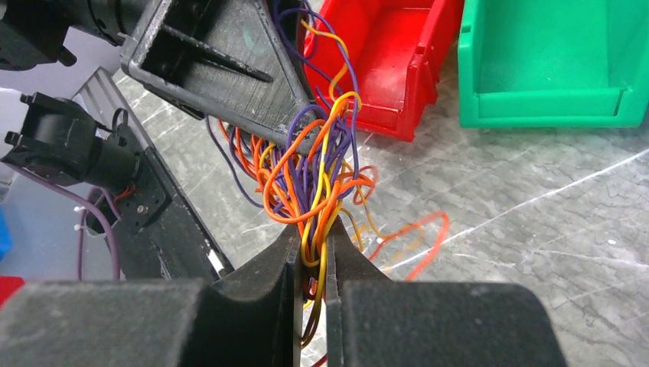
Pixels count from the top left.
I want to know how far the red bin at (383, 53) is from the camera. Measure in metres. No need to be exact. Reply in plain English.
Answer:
The red bin at (383, 53) sits 0.37 m from the camera.
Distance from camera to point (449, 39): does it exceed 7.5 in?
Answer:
Yes
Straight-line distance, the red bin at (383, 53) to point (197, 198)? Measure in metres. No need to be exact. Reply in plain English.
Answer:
Going straight from the red bin at (383, 53) to point (197, 198) covers 0.29 m.
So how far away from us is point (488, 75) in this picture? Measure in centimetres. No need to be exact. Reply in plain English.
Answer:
Point (488, 75) has a depth from the camera of 32 cm.
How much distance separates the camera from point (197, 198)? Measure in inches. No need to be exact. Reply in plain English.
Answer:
Measured from the camera, point (197, 198) is 17 in away.
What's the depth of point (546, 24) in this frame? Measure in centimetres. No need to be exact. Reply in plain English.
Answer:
In camera coordinates, point (546, 24) has a depth of 31 cm.
